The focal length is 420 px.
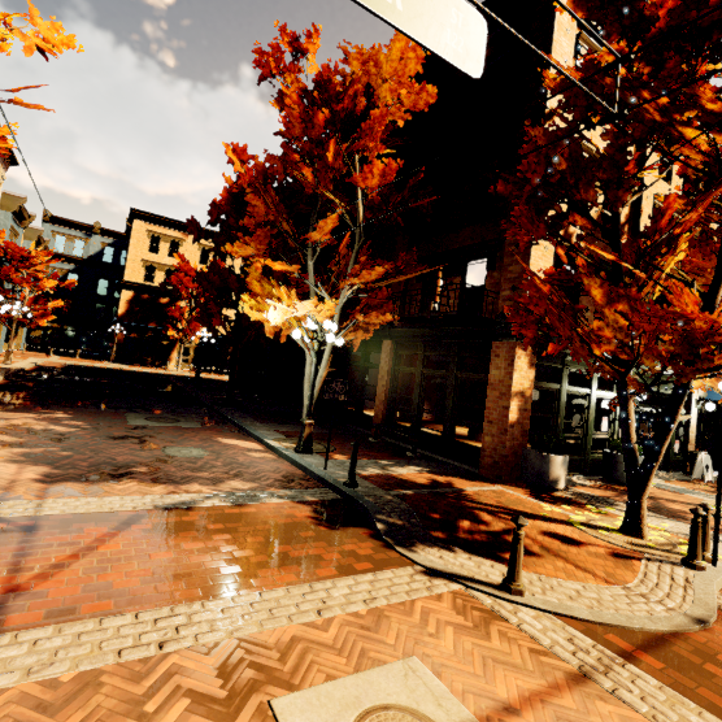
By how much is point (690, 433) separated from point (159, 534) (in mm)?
18336

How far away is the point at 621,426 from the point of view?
26.0 feet

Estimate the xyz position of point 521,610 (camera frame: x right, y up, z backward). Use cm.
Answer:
(176, -275, -480)

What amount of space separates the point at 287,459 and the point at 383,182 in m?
7.17

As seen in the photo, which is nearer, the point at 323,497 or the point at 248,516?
the point at 248,516

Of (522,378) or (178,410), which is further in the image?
(178,410)

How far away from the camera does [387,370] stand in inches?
588

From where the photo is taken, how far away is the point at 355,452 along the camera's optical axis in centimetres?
821

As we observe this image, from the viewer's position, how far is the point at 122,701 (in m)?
2.86

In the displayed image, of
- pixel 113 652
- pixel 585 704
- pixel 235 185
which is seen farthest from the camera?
pixel 235 185

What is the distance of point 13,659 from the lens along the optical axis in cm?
305

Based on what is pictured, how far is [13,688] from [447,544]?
5.02 m

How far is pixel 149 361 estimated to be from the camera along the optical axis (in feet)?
135

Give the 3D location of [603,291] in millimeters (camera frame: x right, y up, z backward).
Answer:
(4168, 1221, -7276)

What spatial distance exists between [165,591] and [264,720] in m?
1.79

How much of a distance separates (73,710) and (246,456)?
741 cm

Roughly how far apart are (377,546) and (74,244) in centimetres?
5480

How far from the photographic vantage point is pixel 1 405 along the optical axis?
12.1 meters

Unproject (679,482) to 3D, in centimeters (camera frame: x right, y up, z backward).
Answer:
(1051, -397, -1433)

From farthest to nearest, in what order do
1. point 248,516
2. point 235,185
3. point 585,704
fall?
point 235,185 > point 248,516 > point 585,704

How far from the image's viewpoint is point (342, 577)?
16.2 ft

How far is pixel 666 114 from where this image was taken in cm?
684
